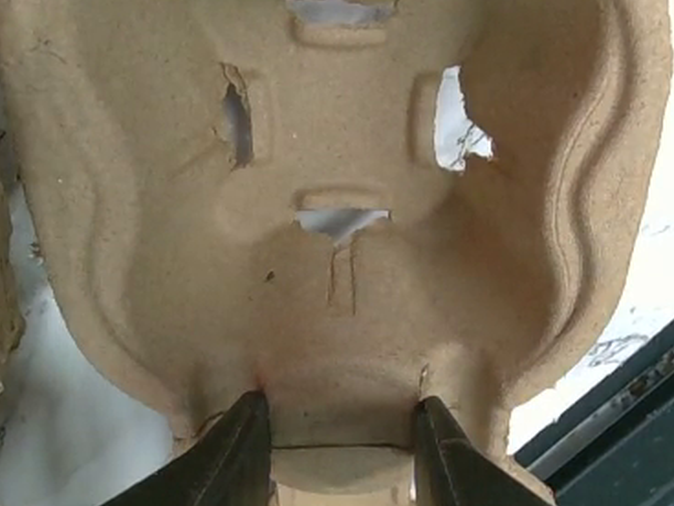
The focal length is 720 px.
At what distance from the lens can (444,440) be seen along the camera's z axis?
11.0 centimetres

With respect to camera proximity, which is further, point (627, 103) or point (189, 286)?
point (189, 286)

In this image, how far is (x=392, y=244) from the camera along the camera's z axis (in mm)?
161

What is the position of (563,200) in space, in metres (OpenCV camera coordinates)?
(0.039, -0.009, 0.124)

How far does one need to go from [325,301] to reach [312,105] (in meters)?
0.04

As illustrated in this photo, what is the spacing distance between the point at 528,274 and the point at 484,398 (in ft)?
0.09

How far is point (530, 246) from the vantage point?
0.14m

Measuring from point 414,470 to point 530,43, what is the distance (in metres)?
0.08

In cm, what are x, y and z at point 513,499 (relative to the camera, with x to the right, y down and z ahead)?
(2.2, 3.0, 8.4)

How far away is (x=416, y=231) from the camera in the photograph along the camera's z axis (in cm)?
16.4

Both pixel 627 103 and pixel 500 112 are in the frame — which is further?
pixel 500 112

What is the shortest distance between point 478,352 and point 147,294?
0.07m

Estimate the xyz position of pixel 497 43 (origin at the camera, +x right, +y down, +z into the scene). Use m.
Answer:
(0.031, -0.040, 0.138)

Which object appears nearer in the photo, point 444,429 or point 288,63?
point 444,429

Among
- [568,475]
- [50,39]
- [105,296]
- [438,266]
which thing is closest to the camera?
[50,39]

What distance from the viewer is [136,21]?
0.12 m

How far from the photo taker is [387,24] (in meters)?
0.14

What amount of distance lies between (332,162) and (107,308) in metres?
0.06

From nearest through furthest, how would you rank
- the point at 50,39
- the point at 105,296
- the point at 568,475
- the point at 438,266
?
the point at 50,39 → the point at 105,296 → the point at 438,266 → the point at 568,475

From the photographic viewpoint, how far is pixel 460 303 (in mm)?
151

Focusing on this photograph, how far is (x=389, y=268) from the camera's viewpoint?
157mm

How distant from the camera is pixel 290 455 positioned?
146 mm

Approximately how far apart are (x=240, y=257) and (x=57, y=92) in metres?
0.05
